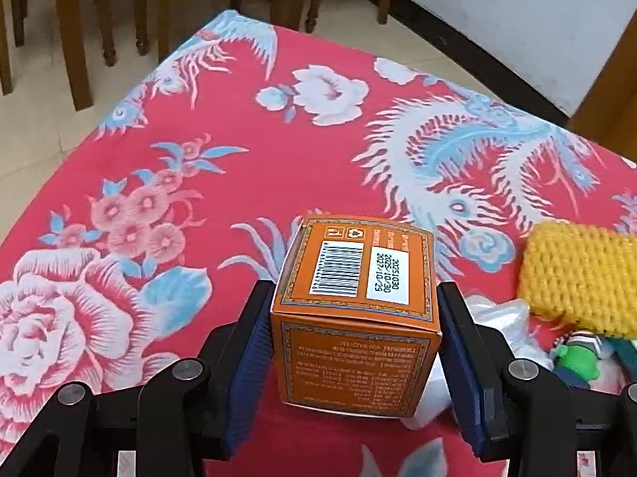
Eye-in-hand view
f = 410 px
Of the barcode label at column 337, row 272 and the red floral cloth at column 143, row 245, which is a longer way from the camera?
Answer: red floral cloth
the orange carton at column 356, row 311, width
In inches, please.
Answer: 1.7
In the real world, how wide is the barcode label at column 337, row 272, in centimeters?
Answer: 1.3
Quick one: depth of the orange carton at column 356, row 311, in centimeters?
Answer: 9.9
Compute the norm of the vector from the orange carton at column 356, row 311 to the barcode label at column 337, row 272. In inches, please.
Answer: 0.5
